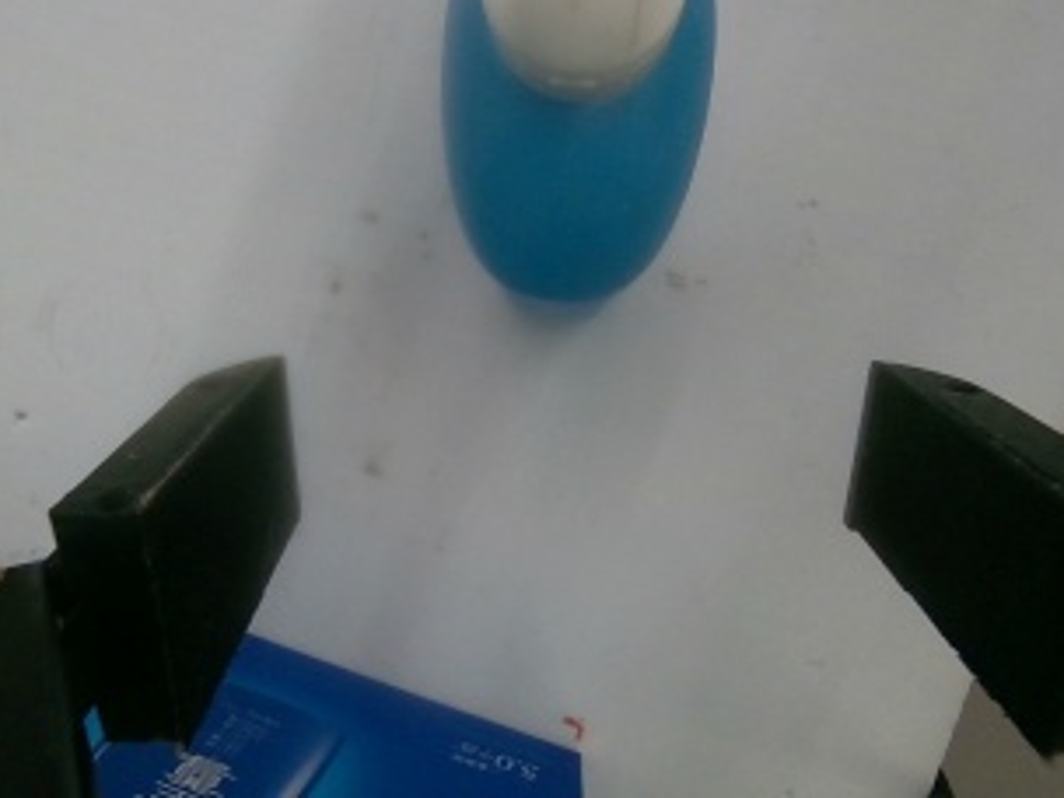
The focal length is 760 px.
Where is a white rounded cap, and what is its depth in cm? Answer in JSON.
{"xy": [582, 12], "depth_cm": 11.3}
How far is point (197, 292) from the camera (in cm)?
31.6
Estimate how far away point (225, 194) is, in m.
0.31
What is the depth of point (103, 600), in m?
0.07
